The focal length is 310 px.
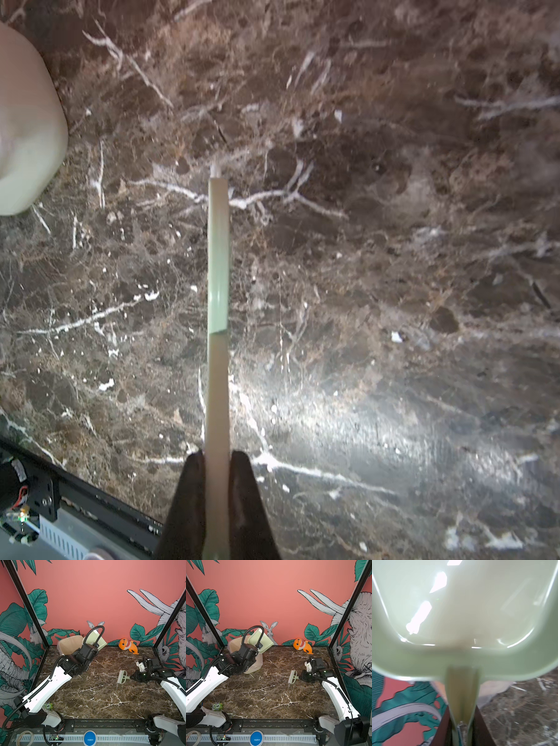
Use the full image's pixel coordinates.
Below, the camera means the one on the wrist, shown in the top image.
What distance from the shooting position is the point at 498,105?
224 millimetres

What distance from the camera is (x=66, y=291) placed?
37.0 cm

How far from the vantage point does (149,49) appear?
306 millimetres

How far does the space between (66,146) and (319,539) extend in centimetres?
47.8

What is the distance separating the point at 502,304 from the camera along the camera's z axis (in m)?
0.228

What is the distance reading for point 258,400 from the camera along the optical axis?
0.285 meters

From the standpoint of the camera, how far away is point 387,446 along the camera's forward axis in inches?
9.94

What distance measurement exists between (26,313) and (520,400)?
554 millimetres

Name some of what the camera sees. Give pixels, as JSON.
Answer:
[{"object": "pale green brush", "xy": [219, 267]}]

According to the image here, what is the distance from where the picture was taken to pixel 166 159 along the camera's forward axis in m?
0.306

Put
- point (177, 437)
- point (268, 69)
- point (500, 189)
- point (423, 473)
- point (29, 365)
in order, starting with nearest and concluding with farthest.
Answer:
point (500, 189) → point (423, 473) → point (268, 69) → point (177, 437) → point (29, 365)

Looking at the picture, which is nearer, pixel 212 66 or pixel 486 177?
pixel 486 177

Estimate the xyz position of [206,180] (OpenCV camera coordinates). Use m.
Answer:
(-0.072, -0.087, 0.292)

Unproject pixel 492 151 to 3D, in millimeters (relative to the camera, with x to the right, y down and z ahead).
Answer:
(123, -72, 226)

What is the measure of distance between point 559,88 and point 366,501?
0.910 feet

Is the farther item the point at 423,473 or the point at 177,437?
the point at 177,437

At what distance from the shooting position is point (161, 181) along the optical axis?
0.309m

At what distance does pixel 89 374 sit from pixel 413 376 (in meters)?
0.362
